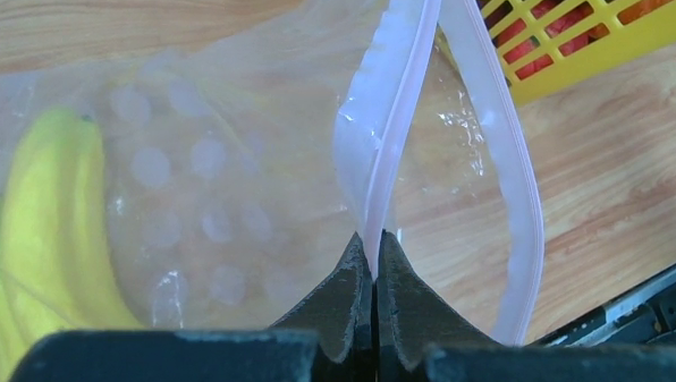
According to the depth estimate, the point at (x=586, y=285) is 406 mm from the camera.
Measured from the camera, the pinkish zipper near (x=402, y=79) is 129 mm away.
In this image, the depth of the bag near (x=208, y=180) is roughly 348 mm.
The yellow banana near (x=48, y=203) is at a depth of 300 mm.
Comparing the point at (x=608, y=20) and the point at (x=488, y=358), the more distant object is the point at (x=608, y=20).
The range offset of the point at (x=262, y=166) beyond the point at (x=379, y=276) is 252 mm.
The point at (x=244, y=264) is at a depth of 341 mm.
